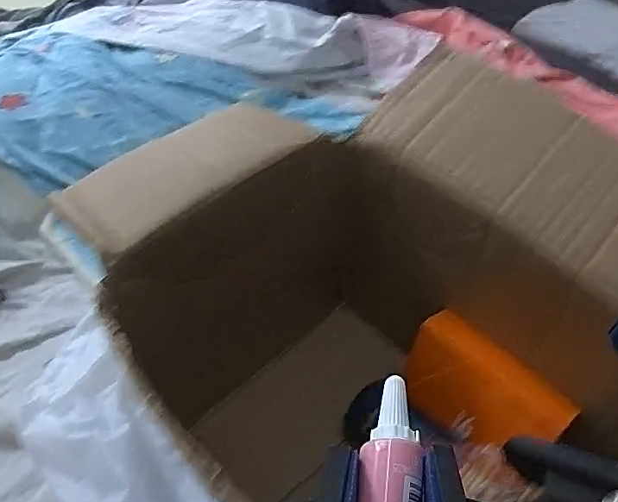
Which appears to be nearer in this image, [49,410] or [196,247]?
[196,247]

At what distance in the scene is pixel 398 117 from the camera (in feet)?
0.934

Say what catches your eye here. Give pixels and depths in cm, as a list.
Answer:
- open cardboard box (519, 184): 24.1 cm
- white plastic sheet (78, 425): 29.1 cm
- white nozzle (392, 416): 12.1 cm

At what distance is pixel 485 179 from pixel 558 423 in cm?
13.0

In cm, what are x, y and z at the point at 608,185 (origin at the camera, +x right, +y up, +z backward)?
(14.0, 3.6, -22.3)

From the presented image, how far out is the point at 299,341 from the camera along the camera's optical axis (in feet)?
1.235

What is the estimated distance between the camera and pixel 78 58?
0.581 meters

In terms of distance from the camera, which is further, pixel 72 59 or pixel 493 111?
pixel 72 59

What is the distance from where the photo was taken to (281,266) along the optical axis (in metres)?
0.318

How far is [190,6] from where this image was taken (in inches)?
26.72

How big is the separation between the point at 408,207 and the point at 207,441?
194mm

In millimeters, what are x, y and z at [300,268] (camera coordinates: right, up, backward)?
(-5, -11, -334)

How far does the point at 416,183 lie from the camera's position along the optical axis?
0.899 feet

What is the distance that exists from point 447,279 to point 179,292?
5.70 inches

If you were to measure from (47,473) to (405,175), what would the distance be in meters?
0.271

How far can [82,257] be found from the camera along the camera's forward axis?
470mm

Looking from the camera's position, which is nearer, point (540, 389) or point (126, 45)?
point (540, 389)

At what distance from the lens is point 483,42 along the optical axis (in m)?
0.707
